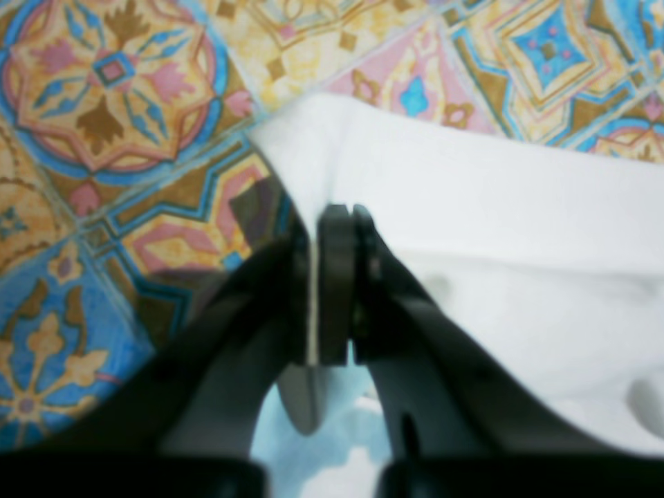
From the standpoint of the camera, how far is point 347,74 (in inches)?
6.44

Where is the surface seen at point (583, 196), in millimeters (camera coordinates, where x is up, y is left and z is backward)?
(23, -111, -165)

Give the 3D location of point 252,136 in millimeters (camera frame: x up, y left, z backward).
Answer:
(45, 32, -151)

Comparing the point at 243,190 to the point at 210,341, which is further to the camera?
the point at 243,190

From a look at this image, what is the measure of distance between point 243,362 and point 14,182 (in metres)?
0.130

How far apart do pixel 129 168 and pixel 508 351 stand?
17.1 centimetres

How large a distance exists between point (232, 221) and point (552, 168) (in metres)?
0.140

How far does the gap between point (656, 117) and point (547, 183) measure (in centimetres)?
8.3

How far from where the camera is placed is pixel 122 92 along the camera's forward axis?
0.489ft

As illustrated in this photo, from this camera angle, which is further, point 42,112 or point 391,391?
point 42,112

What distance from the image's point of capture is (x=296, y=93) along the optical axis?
160 millimetres

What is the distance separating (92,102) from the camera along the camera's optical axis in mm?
147

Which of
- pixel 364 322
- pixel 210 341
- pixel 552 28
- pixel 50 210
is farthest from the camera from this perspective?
pixel 552 28

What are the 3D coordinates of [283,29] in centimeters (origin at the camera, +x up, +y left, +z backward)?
(9.4, 2.1, -16.1)

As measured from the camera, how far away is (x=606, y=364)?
0.164m

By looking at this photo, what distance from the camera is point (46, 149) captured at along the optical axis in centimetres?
14.3

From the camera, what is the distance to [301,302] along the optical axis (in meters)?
0.096

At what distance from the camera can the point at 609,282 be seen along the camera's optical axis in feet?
0.549

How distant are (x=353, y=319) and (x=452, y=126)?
0.114 meters

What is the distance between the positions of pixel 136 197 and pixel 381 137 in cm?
10.0

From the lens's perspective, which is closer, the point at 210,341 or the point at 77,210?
the point at 210,341

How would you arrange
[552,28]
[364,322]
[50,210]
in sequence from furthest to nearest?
1. [552,28]
2. [50,210]
3. [364,322]

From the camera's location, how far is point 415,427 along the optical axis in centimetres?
7.6
